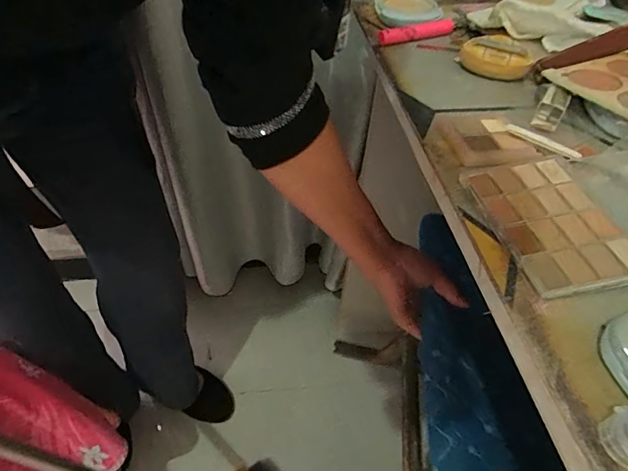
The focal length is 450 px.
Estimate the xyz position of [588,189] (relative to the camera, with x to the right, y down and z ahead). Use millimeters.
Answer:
(187, -31, 319)

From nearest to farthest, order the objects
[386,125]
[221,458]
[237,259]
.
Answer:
[386,125]
[221,458]
[237,259]

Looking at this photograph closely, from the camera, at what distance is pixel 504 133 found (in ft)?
1.182

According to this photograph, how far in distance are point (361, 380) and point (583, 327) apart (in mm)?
814

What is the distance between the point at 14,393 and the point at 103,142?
1.028 ft

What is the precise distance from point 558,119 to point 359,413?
30.10 inches

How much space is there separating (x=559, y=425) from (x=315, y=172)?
0.289 meters

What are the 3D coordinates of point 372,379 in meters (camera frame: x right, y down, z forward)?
(0.128, 0.322, 1.005)

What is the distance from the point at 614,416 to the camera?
0.205 metres

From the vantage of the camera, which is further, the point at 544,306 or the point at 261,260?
the point at 261,260

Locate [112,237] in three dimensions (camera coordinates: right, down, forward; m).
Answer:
(-0.249, 0.003, 0.546)

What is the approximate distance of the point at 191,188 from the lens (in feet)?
2.602

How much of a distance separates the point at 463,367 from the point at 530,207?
24.4 centimetres

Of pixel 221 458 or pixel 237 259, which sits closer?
pixel 221 458

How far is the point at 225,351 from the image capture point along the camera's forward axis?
39.77 inches

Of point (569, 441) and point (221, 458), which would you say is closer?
point (569, 441)

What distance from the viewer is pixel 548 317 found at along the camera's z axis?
25.0 centimetres

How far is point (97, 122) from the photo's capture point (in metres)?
0.474

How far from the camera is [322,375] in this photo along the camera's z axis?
3.353 ft

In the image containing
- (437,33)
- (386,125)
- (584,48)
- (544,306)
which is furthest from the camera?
(386,125)

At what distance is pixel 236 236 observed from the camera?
95.2cm

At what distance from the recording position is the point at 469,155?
0.345 m

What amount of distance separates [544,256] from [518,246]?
0.015 m
